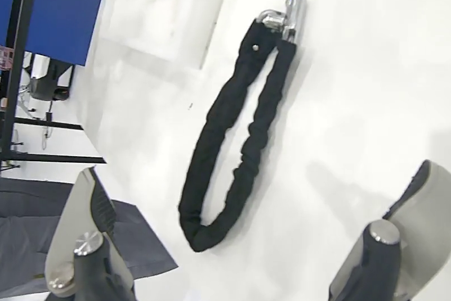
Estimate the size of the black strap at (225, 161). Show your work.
True size ~ 26.3 cm
Endpoints: (196, 251), (270, 29)
Apparent size = sqrt((270 - 196)**2 + (251 - 29)**2) = 234 px
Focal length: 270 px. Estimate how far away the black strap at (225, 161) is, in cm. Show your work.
Depth = focal length * true size / apparent size = 270 * 26.3 / 234 = 30.3 cm
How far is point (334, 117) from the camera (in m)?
0.244
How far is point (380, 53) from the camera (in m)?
0.220
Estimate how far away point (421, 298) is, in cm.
18.9
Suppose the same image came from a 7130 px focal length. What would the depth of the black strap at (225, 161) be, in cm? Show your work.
Depth = focal length * true size / apparent size = 7130 * 26.3 / 234 = 801.4 cm
